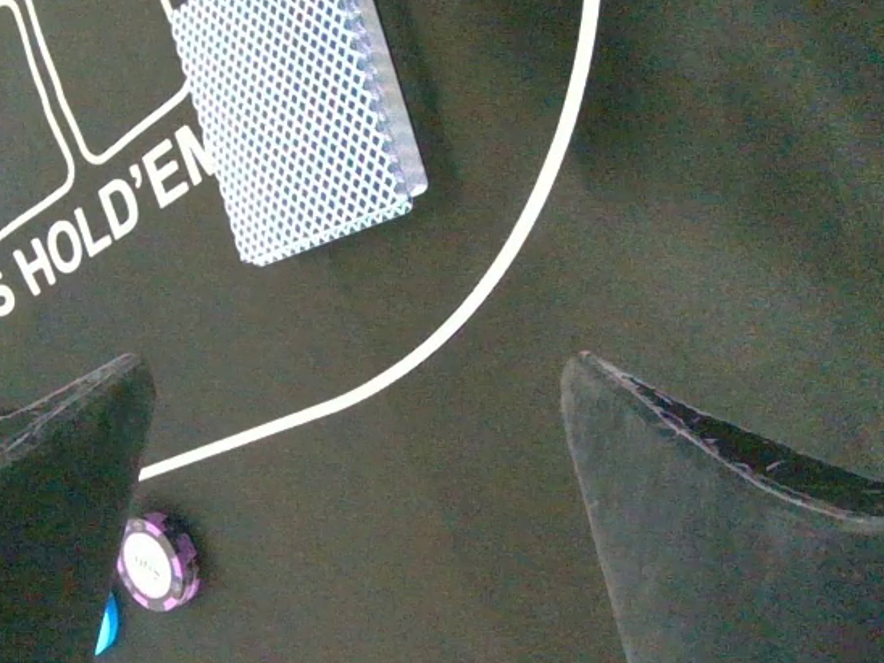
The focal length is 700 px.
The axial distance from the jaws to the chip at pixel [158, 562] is 0.4 in.
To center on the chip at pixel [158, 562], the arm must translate left.
